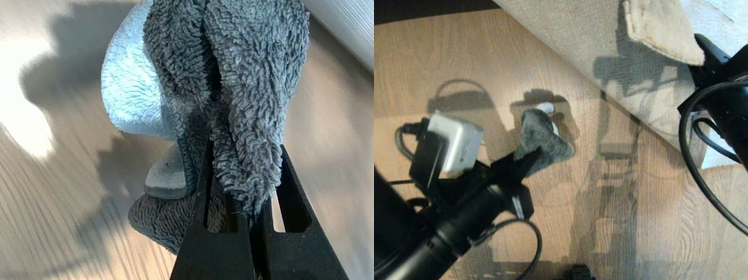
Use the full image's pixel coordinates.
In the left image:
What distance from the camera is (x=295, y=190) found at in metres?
0.094

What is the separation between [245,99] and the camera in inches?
3.68

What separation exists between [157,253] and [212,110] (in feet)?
0.796

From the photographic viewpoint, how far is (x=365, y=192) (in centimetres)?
38.7

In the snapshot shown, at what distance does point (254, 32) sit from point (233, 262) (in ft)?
0.217

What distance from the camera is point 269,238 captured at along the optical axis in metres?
0.080

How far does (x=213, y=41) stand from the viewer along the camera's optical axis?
101 millimetres

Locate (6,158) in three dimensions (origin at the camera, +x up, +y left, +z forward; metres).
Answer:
(-0.014, 0.136, 0.257)

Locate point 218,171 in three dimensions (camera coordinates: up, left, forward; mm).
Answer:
(-9, -10, 96)

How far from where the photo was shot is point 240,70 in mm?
95

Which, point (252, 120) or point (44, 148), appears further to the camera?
point (44, 148)

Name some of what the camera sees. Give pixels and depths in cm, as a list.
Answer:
- cloth [233,64]: 9.6 cm

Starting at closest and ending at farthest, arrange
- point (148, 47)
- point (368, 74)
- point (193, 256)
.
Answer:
point (193, 256)
point (148, 47)
point (368, 74)

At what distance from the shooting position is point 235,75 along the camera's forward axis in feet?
0.313

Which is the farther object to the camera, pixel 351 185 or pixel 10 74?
pixel 351 185

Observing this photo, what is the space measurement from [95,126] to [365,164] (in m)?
0.312

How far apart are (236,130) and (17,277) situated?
26.7 cm

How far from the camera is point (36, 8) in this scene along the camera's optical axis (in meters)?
0.243
